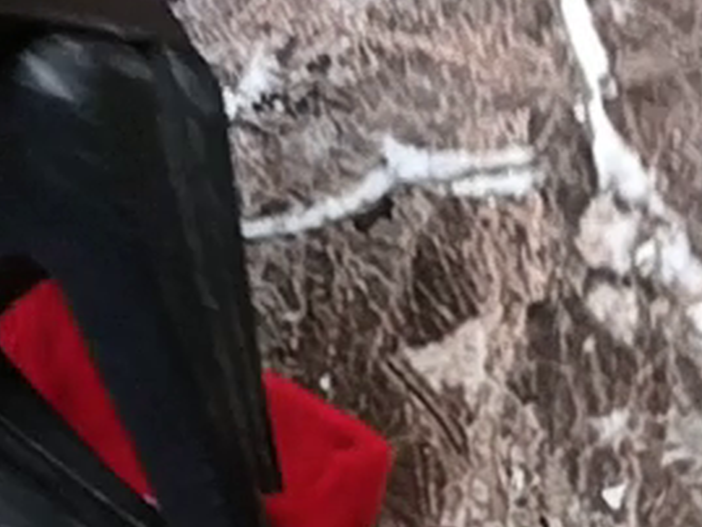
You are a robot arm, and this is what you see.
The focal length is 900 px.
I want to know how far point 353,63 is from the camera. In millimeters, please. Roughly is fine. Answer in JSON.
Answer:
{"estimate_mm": 187}
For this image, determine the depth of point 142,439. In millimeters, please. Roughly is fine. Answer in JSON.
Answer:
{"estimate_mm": 93}
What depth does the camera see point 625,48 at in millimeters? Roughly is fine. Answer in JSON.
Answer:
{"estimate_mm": 165}
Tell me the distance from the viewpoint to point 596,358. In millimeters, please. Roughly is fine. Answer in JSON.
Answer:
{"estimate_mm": 146}
